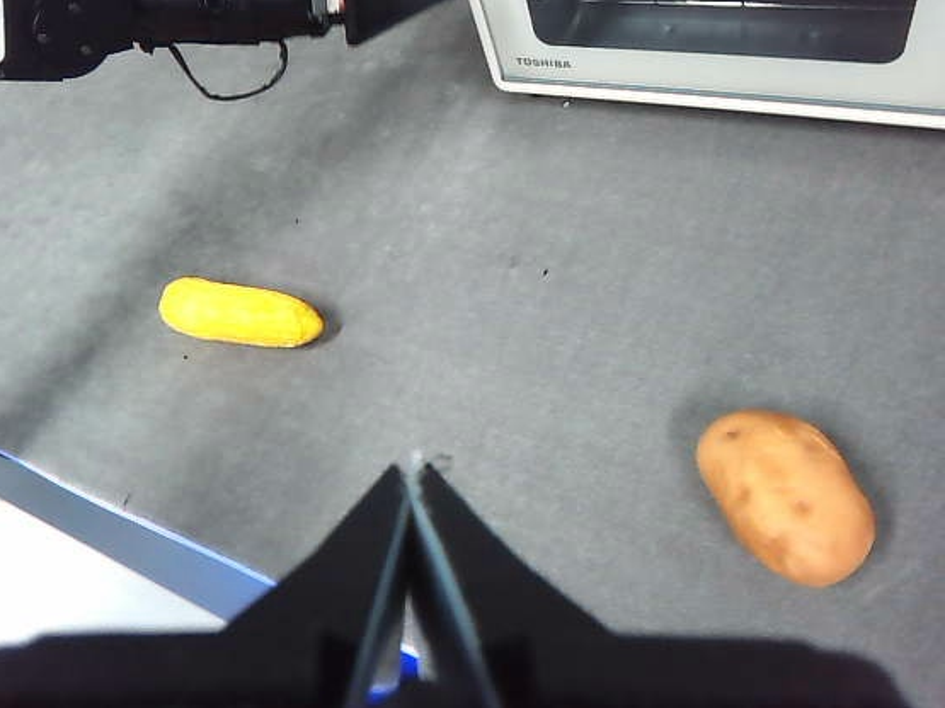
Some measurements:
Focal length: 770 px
For the potato, the width is 0.061 m.
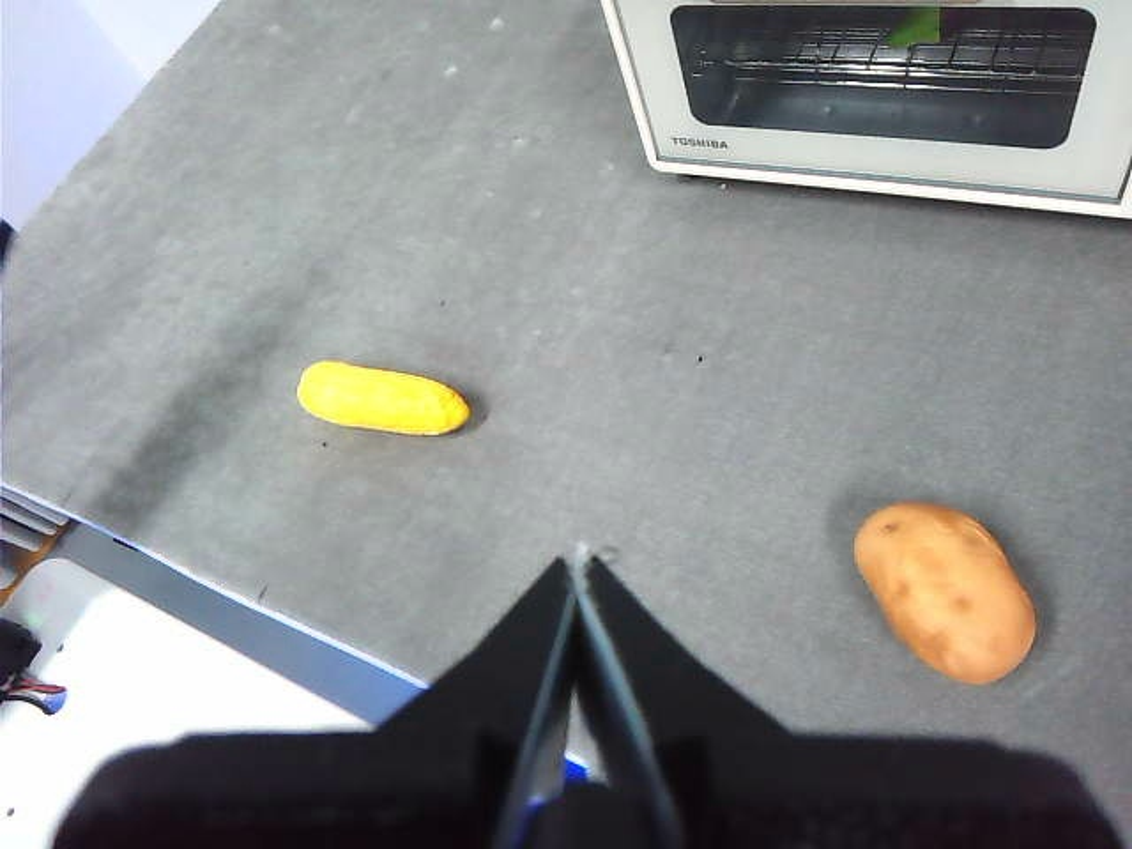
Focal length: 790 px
For the brown potato, the width is 0.061 m.
